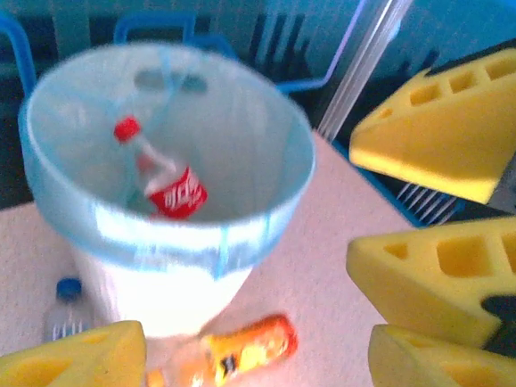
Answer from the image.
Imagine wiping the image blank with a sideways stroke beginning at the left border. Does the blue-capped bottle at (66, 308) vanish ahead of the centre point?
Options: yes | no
yes
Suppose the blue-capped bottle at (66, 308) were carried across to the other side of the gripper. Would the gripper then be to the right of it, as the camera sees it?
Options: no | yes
no
